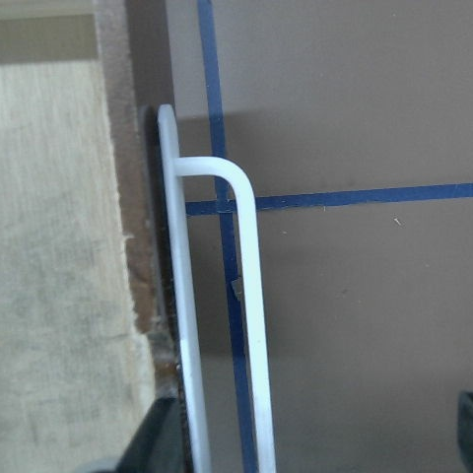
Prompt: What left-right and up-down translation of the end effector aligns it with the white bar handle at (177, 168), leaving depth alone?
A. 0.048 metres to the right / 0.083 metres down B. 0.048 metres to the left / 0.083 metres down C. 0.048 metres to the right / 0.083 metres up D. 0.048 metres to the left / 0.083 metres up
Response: D. 0.048 metres to the left / 0.083 metres up

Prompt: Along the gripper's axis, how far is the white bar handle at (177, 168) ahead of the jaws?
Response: 0.005 metres

